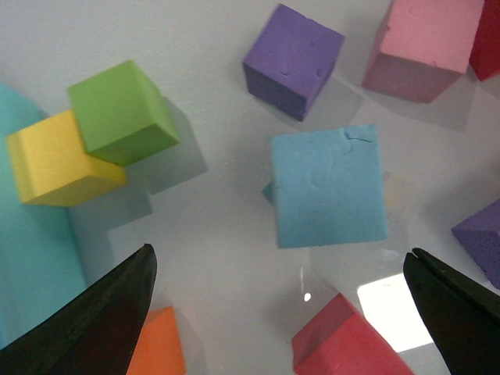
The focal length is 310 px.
If a scanner read this picture from top to bottom, which of the orange block at (157, 355) or the light-blue block at (329, 187) would get scanned first? the light-blue block
If every pixel's y were replaced by height minus y, which side would the orange block at (157, 355) land on, left or right? left
If the robot clears objects from right to left in the image, which does it pick first, the light-blue block at (329, 187) or the orange block at (157, 355)? the light-blue block
